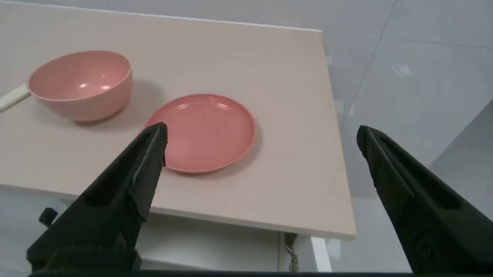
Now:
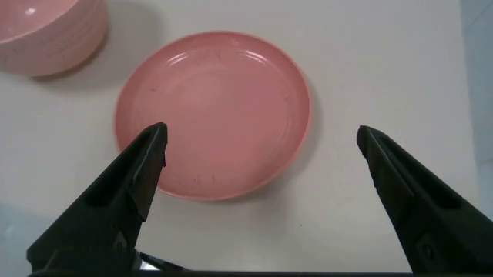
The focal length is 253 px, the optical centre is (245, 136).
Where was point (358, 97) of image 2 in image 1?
[286, 126]
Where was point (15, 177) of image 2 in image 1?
[76, 180]
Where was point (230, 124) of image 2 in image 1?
[213, 143]
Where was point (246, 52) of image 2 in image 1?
[219, 105]
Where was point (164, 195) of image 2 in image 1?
[177, 182]
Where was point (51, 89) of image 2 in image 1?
[92, 131]
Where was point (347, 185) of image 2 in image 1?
[284, 169]
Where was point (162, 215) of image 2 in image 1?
[177, 191]
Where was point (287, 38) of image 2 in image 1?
[242, 98]
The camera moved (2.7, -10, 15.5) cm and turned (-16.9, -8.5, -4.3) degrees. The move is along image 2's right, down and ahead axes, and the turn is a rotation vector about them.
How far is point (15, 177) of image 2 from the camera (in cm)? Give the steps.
Same point in image 1: (76, 180)
Lens distortion: small
Without the rotation = (76, 180) rotated by (16.9, 8.5, 4.3) degrees = (126, 94)
Parallax in x = 126 - 15 = 111 px
Pixels from centre = 126 - 245 = -119 px
Depth = (focal length * move right - pixels from centre * move ahead) / parallax = (253 * 2.7 - (-119) * 15.5) / 111 = (683.1 - (-1844.5)) / 111 = 2527.6 / 111 = 22.8 cm
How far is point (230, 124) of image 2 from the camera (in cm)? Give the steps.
Same point in image 1: (213, 143)
Lens distortion: small
Without the rotation = (213, 143) rotated by (16.9, 8.5, 4.3) degrees = (253, 66)
Parallax in y = 66 - 124 = -58 px
Pixels from centre = 66 - 136 = -70 px
Depth = (focal length * move down - pixels from centre * move ahead) / parallax = (253 * (-10) - (-70) * 15.5) / (-58) = (-2530 - (-1085)) / (-58) = -1445 / (-58) = 24.9 cm
